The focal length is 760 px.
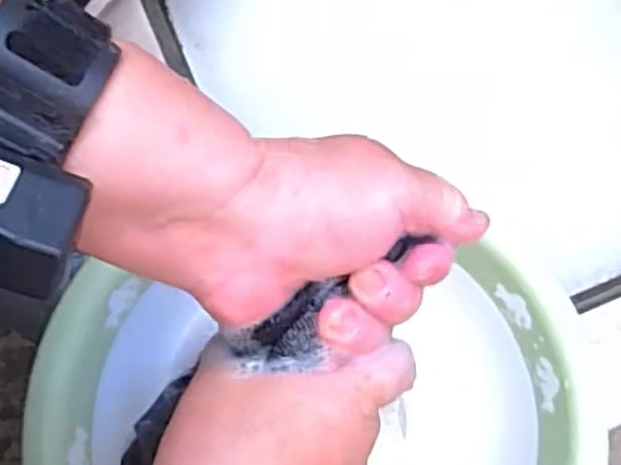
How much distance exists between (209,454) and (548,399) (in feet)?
1.040

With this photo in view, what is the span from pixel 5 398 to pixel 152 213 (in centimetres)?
53.3

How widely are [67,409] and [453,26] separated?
60.0cm

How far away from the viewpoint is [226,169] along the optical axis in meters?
0.246

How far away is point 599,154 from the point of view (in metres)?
0.801

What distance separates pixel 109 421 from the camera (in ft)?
1.708

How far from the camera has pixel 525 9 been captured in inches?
33.37

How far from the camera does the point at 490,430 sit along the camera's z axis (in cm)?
55.8

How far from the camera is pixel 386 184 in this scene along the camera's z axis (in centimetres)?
27.0

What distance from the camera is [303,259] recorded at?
0.864 ft

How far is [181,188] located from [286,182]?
0.035m

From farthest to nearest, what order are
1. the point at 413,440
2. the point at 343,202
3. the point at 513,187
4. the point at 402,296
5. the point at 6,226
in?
the point at 513,187 > the point at 413,440 > the point at 402,296 > the point at 343,202 > the point at 6,226

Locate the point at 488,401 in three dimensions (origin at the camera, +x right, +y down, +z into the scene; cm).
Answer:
(13.4, 12.7, 56.2)

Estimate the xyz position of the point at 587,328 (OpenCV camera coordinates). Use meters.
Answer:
(0.228, 0.079, 0.618)

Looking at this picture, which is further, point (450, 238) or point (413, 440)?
point (413, 440)

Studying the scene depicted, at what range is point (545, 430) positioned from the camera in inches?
19.99

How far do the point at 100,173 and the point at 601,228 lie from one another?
2.138ft

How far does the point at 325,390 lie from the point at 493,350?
31.9 cm

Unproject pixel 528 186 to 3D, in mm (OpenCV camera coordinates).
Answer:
(234, -49, 808)

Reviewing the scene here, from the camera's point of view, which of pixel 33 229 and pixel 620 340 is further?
pixel 620 340

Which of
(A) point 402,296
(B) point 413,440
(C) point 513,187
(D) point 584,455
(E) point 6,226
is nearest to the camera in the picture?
(E) point 6,226

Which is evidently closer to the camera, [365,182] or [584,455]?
[365,182]

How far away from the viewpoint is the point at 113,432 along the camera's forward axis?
52.2cm
